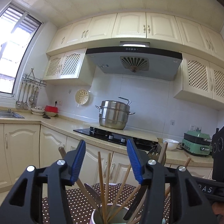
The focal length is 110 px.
Checking: how far is the gas hob located at (115,135) from my camera right now? Round it. Answer in a sentence.
=> The gas hob located at (115,135) lies at roughly 3 ft from the camera.
the depth at the steel steamer pot located at (114,114)? Round it. Answer in a sentence.
=> The range from the camera to the steel steamer pot located at (114,114) is 3 ft.
Could you check if the spot at pixel (139,168) is closer to the camera than 0.4 ft? Write 1 for yes and 0 for no.
=> 1
How far does the camera sit from the spot at pixel (135,95)? Round it. Answer in a sentence.
=> The camera sees the spot at pixel (135,95) at a depth of 4 ft.
What's the distance from my viewpoint to the spot at pixel (107,96)? Round it. Answer in a sentence.
=> From the viewpoint of this photo, the spot at pixel (107,96) is 4 ft away.
Estimate how far from the lens the spot at pixel (195,105) is. Round it. Answer in a sentence.
=> The distance from the camera to the spot at pixel (195,105) is 3 ft.
Length of the straight line joining the spot at pixel (135,95) and the gas hob located at (115,135)? Round it. Answer in a sentence.
=> Measured in 3D, the distance from the spot at pixel (135,95) to the gas hob located at (115,135) is 2 ft.
